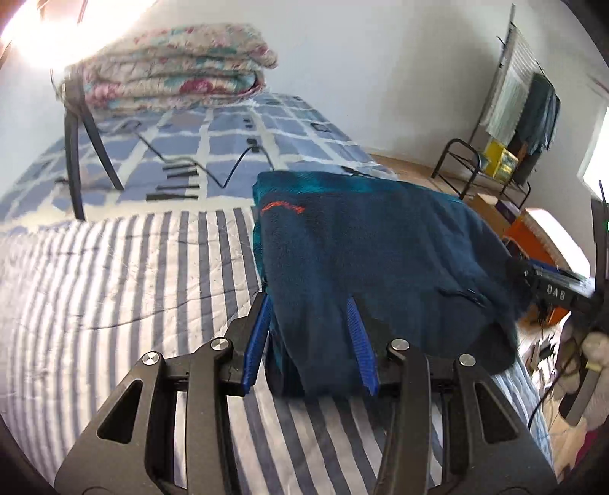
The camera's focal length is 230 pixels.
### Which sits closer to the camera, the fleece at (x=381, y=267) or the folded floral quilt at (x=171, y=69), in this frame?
the fleece

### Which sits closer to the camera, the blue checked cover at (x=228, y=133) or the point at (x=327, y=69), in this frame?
the blue checked cover at (x=228, y=133)

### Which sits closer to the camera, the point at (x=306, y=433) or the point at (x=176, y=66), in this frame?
the point at (x=306, y=433)

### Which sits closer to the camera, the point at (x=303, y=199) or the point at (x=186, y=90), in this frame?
the point at (x=303, y=199)

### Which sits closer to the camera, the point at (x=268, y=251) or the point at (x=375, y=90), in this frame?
the point at (x=268, y=251)

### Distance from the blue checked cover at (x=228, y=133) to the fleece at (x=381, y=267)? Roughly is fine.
about 0.50 m

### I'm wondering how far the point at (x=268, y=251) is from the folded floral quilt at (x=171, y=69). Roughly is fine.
about 0.78 m

